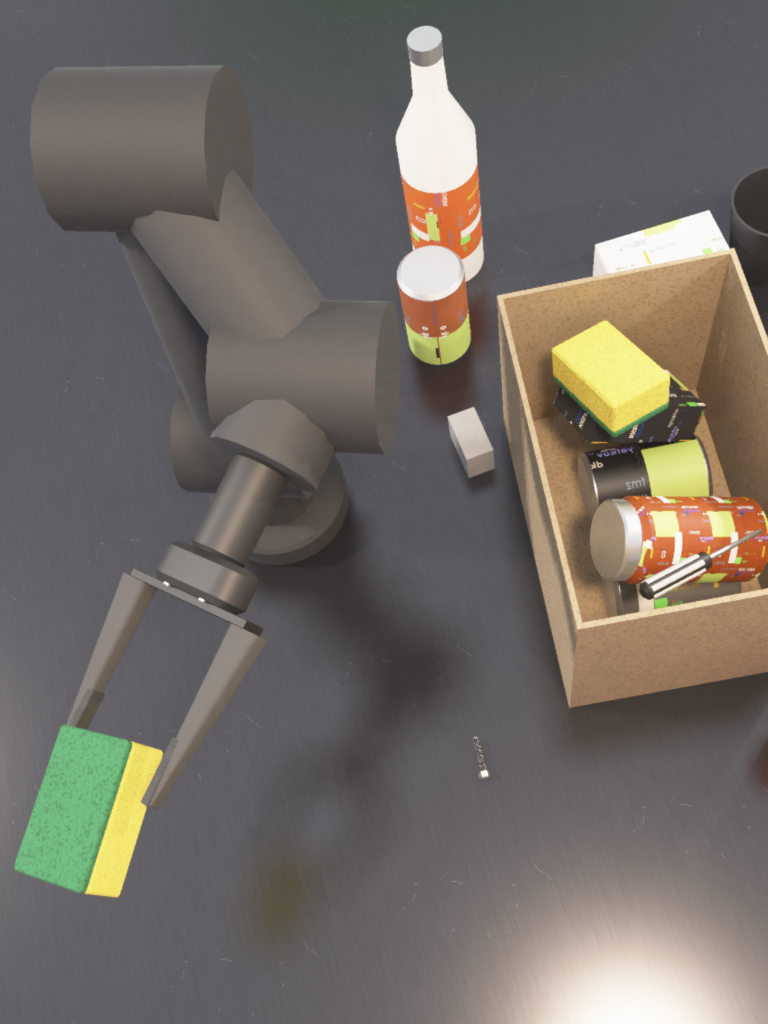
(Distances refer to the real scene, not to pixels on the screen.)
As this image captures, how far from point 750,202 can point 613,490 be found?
367 mm

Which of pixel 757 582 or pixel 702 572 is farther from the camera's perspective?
pixel 757 582

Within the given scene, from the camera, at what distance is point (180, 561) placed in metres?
0.72

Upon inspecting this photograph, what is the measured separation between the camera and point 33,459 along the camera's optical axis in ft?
3.82

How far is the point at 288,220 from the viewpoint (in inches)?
49.60

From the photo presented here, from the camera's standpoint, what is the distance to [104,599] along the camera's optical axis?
1.08 m

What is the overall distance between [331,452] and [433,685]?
1.141 ft

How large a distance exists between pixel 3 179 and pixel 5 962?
908 millimetres

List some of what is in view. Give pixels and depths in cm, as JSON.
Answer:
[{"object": "can", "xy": [435, 304], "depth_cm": 105.0}]

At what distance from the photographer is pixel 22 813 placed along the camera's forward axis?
100.4 cm

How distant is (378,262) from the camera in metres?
1.22

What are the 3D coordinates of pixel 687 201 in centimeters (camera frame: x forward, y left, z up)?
(120.0, -33.5, 34.3)

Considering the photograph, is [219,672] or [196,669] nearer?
[219,672]

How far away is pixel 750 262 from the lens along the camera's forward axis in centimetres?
110.4

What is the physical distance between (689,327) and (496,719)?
39.9 cm

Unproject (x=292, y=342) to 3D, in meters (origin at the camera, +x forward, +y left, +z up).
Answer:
(0.701, 0.059, 0.109)

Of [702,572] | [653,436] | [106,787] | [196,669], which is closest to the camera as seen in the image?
[106,787]

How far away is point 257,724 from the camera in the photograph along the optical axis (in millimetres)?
1011
